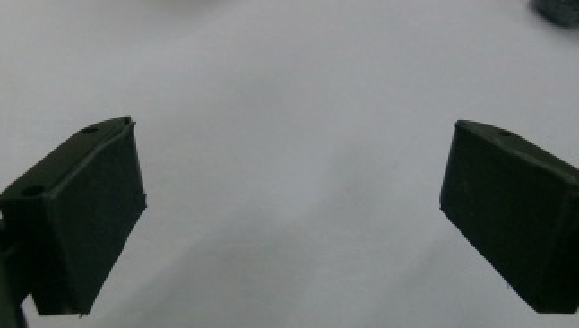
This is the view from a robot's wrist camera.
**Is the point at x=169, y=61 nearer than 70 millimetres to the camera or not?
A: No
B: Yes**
A

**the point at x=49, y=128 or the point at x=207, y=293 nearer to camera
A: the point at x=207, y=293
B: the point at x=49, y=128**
A

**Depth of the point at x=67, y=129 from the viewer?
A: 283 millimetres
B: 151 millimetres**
B

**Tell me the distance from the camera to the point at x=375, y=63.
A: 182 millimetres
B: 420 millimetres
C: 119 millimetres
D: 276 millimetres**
A

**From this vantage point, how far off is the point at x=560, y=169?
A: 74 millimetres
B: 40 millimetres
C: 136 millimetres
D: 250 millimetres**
A

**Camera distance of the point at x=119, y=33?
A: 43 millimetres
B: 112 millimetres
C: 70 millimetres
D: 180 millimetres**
D

